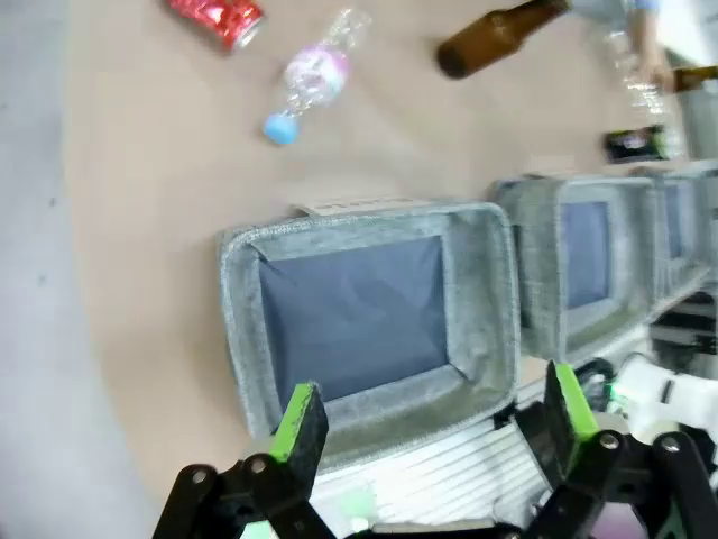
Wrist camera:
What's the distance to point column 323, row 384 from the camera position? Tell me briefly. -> Around 41.6 cm.
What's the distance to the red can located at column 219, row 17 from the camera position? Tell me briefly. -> Around 31.2 cm.
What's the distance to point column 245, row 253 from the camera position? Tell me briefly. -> Around 33.0 cm.
